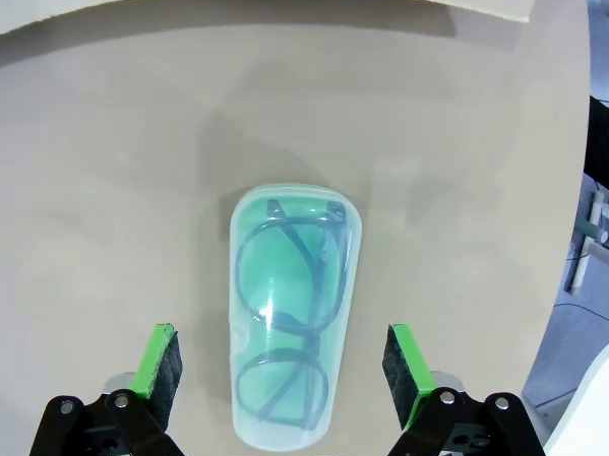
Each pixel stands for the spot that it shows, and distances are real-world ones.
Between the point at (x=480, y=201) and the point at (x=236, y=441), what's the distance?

23.5 centimeters

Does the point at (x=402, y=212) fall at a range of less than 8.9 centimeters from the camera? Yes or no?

no

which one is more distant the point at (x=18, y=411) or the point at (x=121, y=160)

the point at (x=18, y=411)

